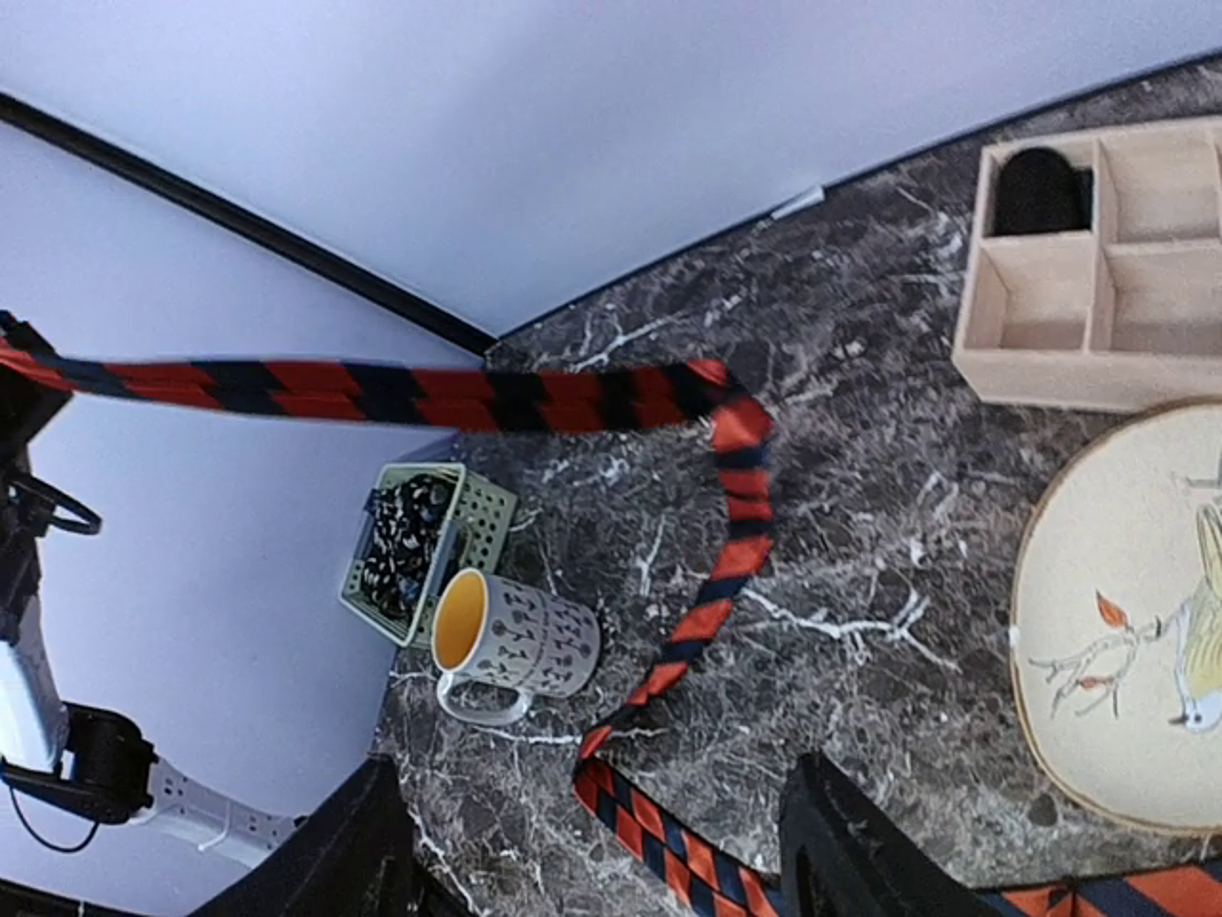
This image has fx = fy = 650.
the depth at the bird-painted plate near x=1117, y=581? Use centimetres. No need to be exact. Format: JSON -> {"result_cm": 24}
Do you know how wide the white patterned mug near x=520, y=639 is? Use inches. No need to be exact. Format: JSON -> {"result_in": 5}
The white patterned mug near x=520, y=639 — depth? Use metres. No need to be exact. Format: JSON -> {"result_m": 0.49}
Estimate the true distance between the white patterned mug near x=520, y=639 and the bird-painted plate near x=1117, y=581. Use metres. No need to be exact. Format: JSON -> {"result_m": 0.40}
